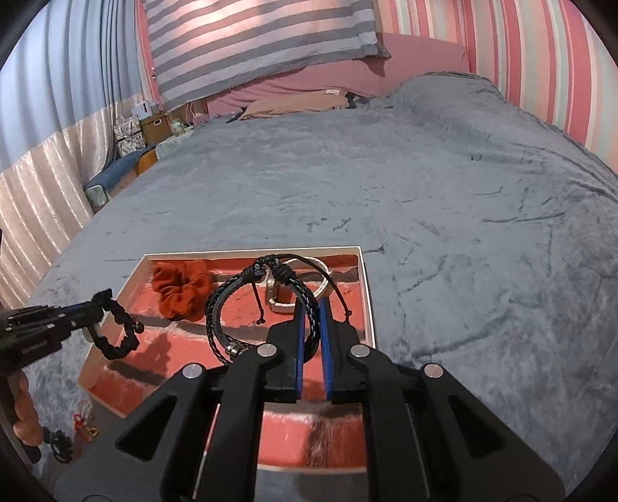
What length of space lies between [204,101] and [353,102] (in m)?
1.141

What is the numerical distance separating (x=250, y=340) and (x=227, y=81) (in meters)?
1.782

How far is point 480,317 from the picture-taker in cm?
21.2

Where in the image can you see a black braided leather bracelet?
[231, 308]

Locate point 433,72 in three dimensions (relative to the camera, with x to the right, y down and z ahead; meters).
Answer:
(0.817, -1.141, 1.097)

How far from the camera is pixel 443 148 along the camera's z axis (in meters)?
0.593

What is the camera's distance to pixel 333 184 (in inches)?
18.78

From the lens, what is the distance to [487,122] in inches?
19.16

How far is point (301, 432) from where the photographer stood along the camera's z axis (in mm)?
158

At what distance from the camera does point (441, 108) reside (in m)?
0.729

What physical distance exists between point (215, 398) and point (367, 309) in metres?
0.185

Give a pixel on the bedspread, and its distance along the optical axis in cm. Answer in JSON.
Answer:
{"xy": [463, 231], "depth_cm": 32.4}

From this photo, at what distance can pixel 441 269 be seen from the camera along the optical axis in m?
0.279

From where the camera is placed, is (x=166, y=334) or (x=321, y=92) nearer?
(x=166, y=334)

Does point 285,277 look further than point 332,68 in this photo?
No

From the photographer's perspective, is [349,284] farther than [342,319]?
Yes

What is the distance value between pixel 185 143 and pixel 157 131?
1.034 metres

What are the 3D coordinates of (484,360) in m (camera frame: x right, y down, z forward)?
(0.179, 0.117, 0.172)

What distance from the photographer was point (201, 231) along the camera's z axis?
0.412m
